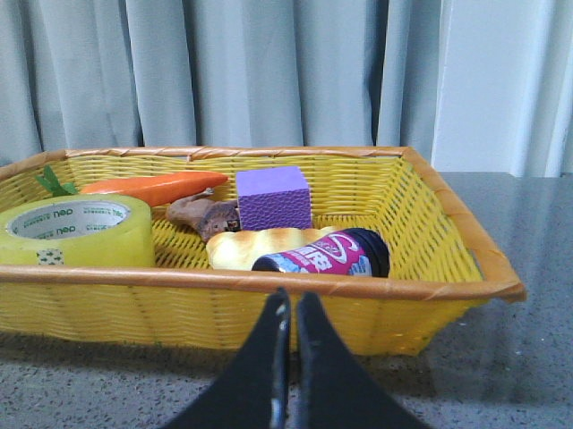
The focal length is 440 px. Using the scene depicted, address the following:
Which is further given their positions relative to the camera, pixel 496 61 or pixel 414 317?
pixel 496 61

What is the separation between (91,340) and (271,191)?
0.544ft

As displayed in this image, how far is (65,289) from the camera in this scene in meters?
0.224

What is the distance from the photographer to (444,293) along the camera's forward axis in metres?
0.191

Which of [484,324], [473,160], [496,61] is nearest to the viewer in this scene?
[484,324]

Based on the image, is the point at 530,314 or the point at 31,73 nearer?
the point at 530,314

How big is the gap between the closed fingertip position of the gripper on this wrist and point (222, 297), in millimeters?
101

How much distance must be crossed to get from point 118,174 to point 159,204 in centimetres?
8.1

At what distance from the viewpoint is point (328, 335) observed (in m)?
0.089

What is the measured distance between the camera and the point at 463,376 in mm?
245

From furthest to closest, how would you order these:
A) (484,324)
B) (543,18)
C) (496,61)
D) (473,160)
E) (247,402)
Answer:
(473,160) → (496,61) → (543,18) → (484,324) → (247,402)

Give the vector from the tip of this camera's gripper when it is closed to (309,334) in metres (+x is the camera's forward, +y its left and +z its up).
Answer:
(-0.028, -0.003, 0.005)

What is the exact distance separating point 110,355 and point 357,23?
51.1 cm

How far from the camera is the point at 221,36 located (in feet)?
2.023

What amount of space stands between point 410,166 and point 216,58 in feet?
1.188

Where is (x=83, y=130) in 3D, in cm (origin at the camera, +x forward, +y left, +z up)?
(64.3, 30.0, 11.0)

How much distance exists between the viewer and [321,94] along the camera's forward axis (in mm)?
652

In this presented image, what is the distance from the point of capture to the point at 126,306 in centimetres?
22.8

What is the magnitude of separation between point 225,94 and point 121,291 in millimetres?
473

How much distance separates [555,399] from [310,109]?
51.1 centimetres

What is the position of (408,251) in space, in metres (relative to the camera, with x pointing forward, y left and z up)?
(0.332, -0.090, -0.035)

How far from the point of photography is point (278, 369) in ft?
0.257

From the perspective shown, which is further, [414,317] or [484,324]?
[484,324]

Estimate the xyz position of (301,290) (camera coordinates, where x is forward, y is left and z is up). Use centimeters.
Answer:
(19.9, -0.5, -3.9)

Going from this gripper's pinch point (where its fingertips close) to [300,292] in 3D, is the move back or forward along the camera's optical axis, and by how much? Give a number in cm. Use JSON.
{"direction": "forward", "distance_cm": 8.3}

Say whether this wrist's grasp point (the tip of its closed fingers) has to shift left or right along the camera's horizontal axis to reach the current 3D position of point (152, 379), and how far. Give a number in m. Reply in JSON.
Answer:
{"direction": "left", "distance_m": 0.077}

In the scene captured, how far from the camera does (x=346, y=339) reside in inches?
9.06
